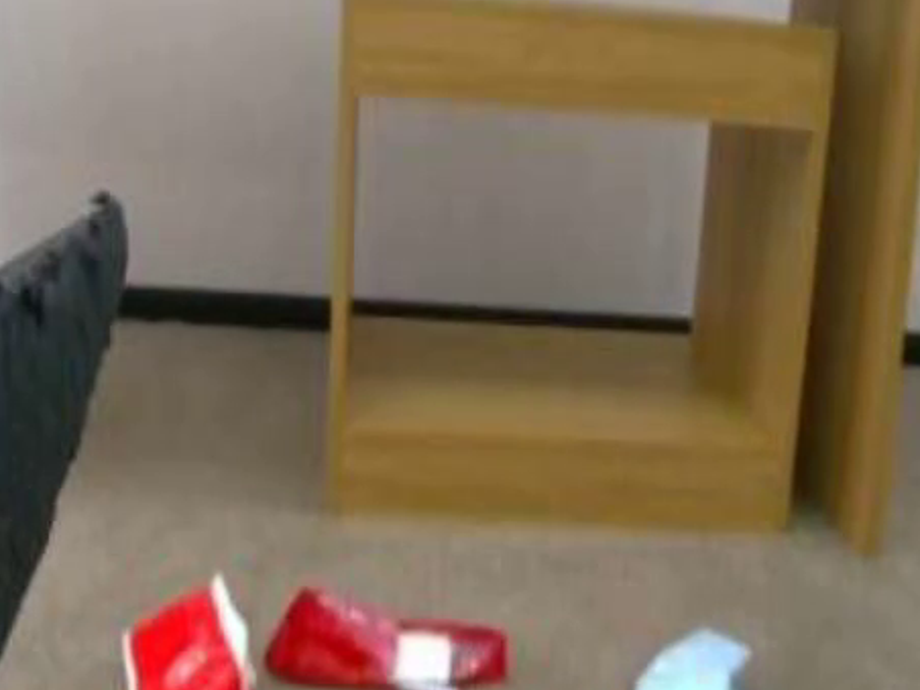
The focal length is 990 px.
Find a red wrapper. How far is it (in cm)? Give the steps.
Pixel: (332, 644)
Endpoints: (278, 630), (505, 668)
Size in the image = sqrt((505 - 278)**2 + (668 - 630)**2) = 230 px
Actual size ~ 21.0 cm
Depth = focal length * actual size / size in the image = 990 * 21.0 / 230 = 90.4 cm
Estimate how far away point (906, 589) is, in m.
1.111
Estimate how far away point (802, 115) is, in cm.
113.5
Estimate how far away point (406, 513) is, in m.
1.173
